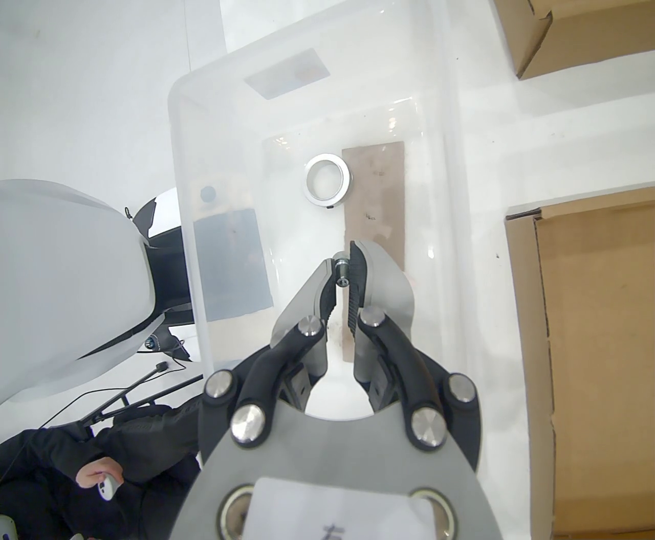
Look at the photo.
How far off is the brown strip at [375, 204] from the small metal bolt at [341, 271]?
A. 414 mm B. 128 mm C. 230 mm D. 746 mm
B
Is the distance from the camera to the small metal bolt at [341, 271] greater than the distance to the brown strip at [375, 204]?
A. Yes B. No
B
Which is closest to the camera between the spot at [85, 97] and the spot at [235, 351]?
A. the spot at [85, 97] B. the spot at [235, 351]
B
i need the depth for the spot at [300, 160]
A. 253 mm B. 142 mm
A
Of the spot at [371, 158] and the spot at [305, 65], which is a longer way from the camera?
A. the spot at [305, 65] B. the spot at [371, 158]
B
